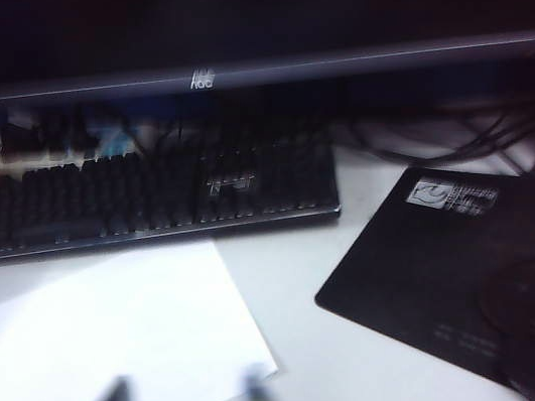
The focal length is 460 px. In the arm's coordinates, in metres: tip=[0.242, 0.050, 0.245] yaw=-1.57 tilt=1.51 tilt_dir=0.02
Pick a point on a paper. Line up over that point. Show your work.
Paper: at (93, 350)
Where the gripper would land: below the image
Error right in the image ≈ -0.172 m
Error up in the image ≈ 0.197 m
Image right, in the arm's axes = (cos(yaw), sin(yaw)) = (cos(-1.57), sin(-1.57)) = (0.001, -1.000)
Image up, in the arm's axes = (-sin(yaw), cos(yaw)) = (1.000, 0.001)
Move = error right × image right + error up × image up = -0.172 × (0.001, -1.000) + 0.197 × (1.000, 0.001) = (0.197, 0.172) m
Target = tip + move = (0.242, 0.050) + (0.197, 0.172) = (0.439, 0.222) m
Length of the move = √(0.197² + 0.172²) = 0.262 m
Lined up before moving (within 0.02 m)? 0.262 ≥ 0.02, so no
